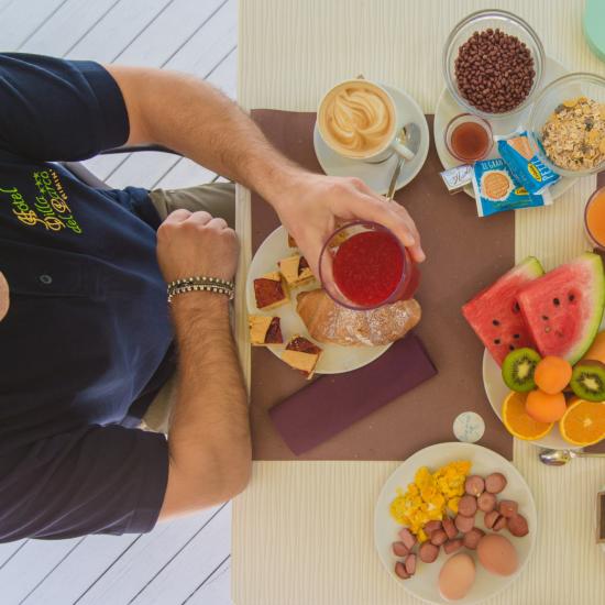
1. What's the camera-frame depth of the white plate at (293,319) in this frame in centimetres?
111.4
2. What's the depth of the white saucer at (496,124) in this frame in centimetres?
110.5
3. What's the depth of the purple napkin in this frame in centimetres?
110.9
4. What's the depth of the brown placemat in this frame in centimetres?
110.9
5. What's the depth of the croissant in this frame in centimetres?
106.9
